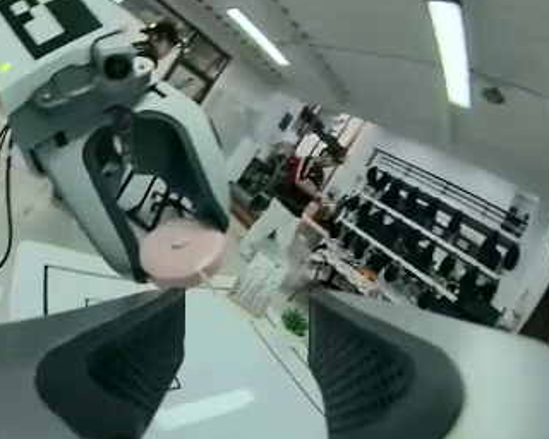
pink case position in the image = (179, 252)
